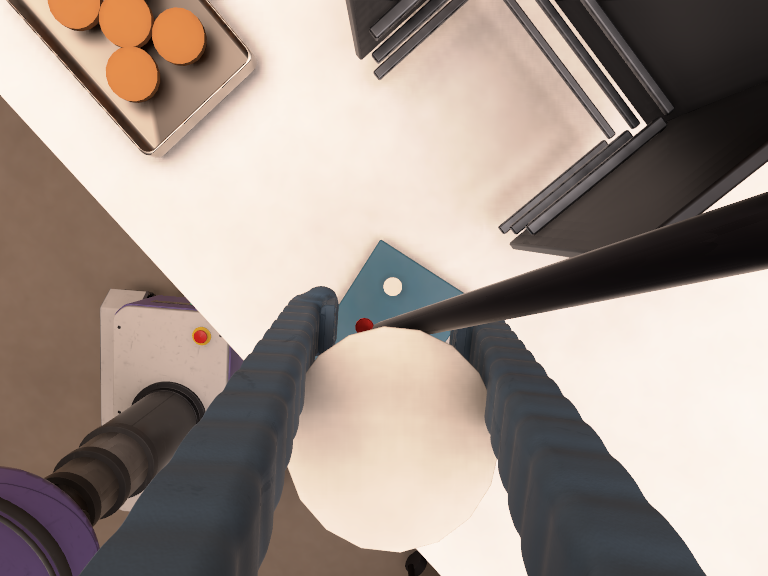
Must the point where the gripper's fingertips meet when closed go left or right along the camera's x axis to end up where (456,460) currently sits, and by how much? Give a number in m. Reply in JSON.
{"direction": "right", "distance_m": 0.026}

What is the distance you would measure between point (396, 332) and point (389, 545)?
0.093m

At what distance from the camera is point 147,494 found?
80 mm

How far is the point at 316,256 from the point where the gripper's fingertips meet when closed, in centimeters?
18.7

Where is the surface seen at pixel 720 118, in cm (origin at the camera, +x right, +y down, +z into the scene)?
(20.3, -10.2, 25.3)

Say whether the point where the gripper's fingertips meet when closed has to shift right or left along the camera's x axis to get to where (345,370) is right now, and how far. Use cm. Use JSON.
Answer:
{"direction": "left", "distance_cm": 2.5}

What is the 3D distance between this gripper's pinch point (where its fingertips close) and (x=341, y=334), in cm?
16.6

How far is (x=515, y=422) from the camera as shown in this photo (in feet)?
0.444

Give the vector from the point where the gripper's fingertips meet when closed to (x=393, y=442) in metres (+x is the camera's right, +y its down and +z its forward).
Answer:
(-0.003, 0.042, -0.110)

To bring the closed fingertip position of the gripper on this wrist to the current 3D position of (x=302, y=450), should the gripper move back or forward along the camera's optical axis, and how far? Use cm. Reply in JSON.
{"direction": "back", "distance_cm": 11.1}

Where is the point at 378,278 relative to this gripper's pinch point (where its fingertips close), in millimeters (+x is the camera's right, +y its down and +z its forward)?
(-13, -38, 147)

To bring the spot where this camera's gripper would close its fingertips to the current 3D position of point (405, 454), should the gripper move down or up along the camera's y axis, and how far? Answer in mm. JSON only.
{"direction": "down", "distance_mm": 47}

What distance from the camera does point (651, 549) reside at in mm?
77

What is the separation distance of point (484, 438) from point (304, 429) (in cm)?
8.2

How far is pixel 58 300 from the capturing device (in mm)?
1294

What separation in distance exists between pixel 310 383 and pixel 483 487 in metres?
0.091

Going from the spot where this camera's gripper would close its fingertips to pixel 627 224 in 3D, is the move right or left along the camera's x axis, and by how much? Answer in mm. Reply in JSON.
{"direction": "right", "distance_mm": 120}

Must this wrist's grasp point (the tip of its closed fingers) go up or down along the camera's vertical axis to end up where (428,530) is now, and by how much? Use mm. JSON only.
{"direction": "down", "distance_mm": 79}

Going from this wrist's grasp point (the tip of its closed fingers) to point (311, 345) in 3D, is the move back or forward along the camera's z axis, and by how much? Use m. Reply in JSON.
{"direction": "back", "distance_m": 0.084}

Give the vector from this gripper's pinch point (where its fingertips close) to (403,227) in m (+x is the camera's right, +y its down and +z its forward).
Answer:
(0.014, -0.093, 0.151)
